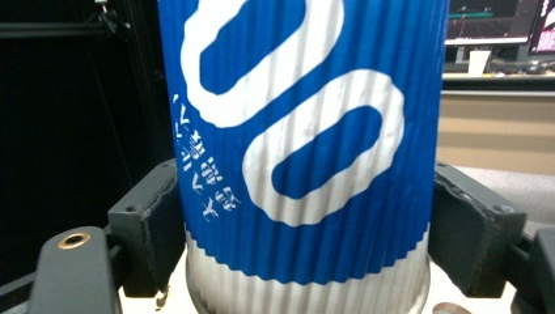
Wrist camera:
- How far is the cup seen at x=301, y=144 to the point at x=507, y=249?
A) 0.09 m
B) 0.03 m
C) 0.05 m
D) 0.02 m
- C) 0.05 m
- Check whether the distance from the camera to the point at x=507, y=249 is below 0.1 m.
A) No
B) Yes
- B) Yes
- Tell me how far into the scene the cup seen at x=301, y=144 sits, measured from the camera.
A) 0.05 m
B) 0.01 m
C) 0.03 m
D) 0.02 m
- A) 0.05 m
